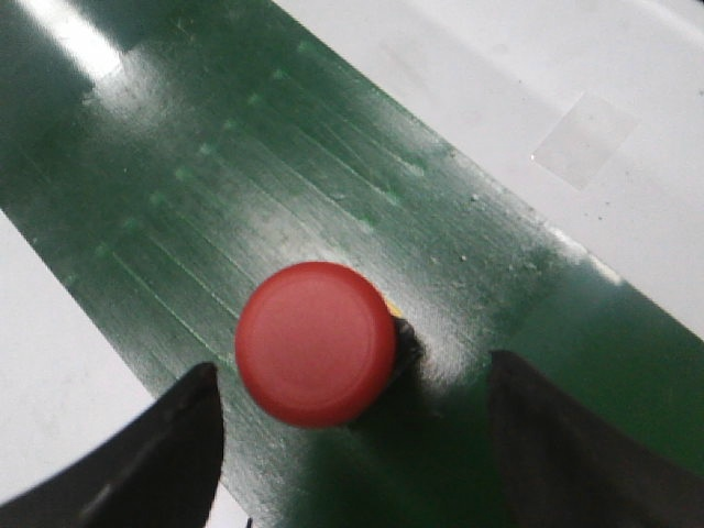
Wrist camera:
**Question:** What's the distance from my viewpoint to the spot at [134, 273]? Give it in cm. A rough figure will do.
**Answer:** approx. 22cm

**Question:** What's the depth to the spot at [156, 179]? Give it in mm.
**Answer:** approx. 227mm

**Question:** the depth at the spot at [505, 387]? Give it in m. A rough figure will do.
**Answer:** approx. 0.10m

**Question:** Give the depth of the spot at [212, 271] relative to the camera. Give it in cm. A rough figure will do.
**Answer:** approx. 21cm

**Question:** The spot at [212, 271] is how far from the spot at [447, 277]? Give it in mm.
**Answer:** approx. 90mm

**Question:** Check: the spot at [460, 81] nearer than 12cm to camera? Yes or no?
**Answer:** no

